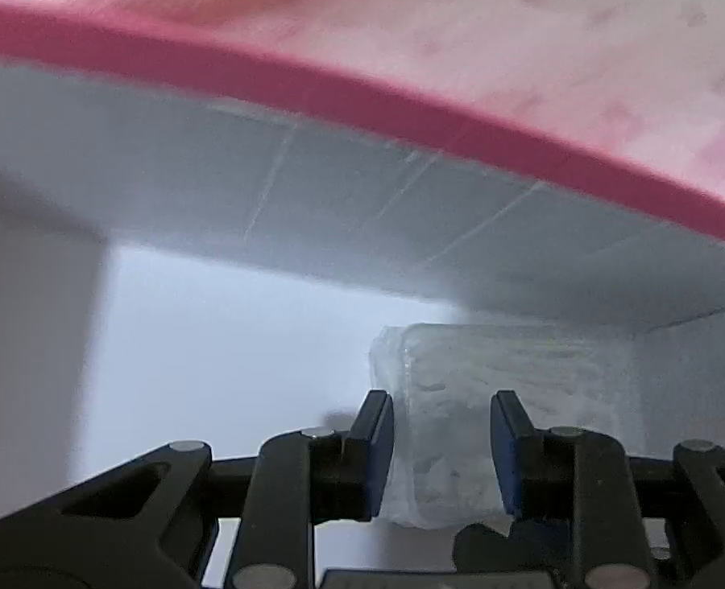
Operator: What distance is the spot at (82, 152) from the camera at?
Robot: Approximately 121 millimetres.
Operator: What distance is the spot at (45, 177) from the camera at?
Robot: Approximately 132 millimetres.
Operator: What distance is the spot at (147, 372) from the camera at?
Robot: Approximately 161 millimetres.
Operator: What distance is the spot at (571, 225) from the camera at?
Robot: Approximately 134 millimetres.
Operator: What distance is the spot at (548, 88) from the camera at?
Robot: Approximately 133 millimetres.
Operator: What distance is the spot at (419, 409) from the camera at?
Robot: Approximately 156 millimetres.
